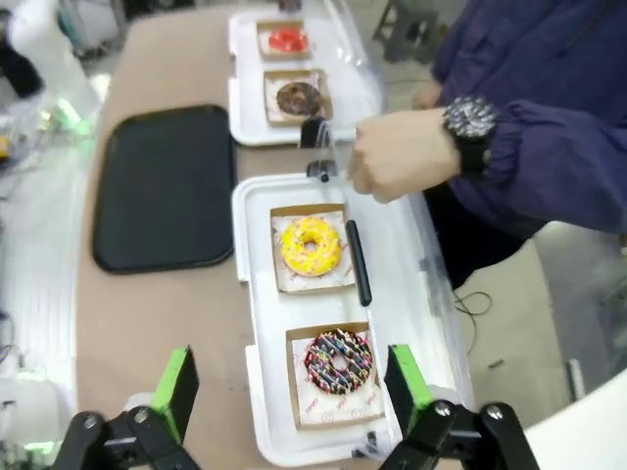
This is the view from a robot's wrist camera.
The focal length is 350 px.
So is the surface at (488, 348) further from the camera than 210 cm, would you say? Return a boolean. False
